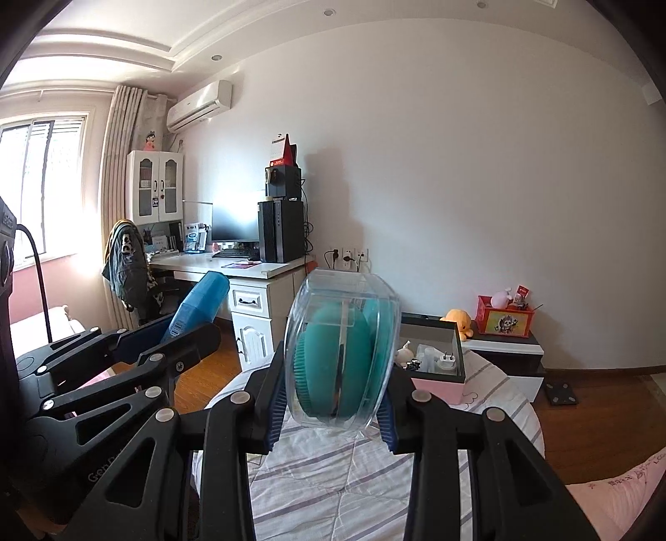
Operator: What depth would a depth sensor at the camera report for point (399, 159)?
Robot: Estimated at 1.4 m.
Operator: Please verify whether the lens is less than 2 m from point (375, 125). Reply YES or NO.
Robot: YES
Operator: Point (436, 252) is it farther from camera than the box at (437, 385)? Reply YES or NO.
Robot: YES
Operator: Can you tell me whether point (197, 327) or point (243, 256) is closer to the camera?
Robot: point (197, 327)
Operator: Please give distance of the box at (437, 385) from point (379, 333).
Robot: Just about 0.4 m.
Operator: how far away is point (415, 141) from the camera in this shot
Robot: Its depth is about 1.3 m.
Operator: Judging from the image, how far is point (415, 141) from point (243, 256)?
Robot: Around 1.4 m, point to point.
